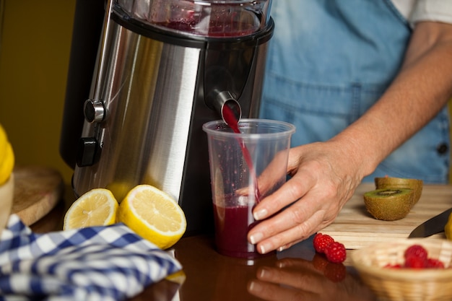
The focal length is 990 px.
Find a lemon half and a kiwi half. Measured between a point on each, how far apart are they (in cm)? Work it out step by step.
Lemon half: at (153, 215), depth ~ 99.0 cm
Kiwi half: at (389, 203), depth ~ 108.9 cm
Difference in the image plane ~ 25.2 cm
Depth difference = 108.9 - 99.0 = 9.9 cm
Distance = sqrt(difference in the image plane**2 + depth difference**2) = sqrt(25.2**2 + 9.9**2) = 27.1 cm
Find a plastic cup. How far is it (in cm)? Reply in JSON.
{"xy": [245, 177], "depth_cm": 97.6}
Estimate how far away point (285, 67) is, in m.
1.394
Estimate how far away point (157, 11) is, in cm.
99.7
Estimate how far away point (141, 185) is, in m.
1.012
